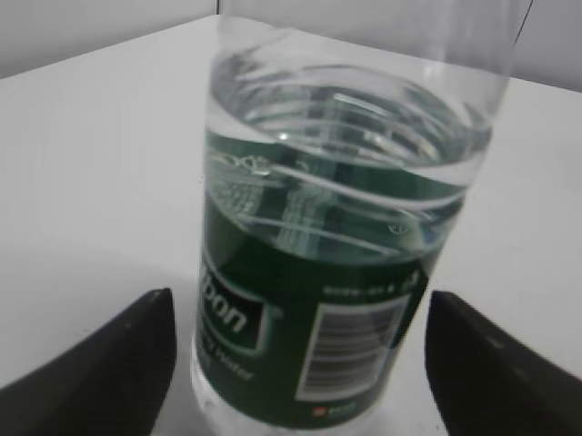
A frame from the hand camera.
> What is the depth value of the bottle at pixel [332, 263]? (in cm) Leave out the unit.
8.5
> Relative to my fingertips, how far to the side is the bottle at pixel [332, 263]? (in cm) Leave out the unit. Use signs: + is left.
-0.6
